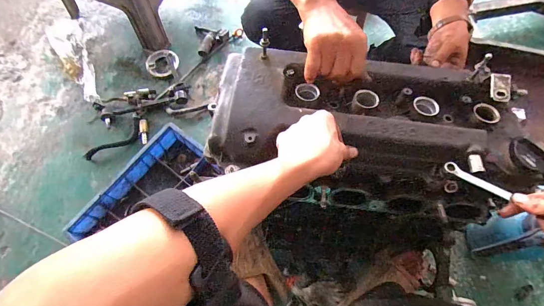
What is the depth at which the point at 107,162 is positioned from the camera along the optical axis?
1.050 metres

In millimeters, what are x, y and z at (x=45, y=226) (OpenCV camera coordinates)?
(-692, 224, 932)

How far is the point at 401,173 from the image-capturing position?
45.1cm

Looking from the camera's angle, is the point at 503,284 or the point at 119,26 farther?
the point at 119,26

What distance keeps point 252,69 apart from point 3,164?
41.45 inches

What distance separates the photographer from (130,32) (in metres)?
1.236

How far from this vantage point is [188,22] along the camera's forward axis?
1265 mm

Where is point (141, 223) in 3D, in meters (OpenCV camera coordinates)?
(-0.076, 0.041, 0.179)

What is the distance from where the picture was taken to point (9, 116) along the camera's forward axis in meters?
1.116

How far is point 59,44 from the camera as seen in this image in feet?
4.033

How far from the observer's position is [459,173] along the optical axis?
40.4 centimetres

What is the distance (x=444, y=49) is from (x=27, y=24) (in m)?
1.508

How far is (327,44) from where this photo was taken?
1.266ft

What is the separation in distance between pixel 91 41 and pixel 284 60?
3.661ft

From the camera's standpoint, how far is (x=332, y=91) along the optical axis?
0.462 m

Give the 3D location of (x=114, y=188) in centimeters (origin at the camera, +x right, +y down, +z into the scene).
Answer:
(-47.1, 10.6, 91.3)

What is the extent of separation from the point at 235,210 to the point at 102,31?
1.348m

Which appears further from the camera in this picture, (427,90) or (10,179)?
(10,179)

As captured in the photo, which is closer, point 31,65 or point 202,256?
point 202,256

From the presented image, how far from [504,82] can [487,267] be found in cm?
74.7

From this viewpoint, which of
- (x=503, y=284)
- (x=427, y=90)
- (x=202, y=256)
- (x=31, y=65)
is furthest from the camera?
(x=31, y=65)

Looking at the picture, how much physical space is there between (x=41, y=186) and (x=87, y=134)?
0.215 m

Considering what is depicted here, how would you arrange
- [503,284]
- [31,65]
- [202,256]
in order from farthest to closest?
[31,65], [503,284], [202,256]
